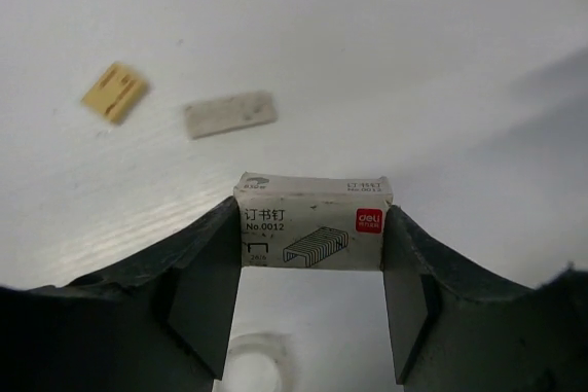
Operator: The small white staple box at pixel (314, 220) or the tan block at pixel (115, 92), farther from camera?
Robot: tan block
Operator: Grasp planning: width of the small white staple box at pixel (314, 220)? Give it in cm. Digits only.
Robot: 3.0
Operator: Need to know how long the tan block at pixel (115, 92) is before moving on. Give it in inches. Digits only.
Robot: 1.4
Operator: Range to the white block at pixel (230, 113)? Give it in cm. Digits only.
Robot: 25.5
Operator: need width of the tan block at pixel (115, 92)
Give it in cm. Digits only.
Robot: 2.5
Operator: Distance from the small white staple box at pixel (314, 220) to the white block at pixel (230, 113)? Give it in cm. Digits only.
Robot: 14.8
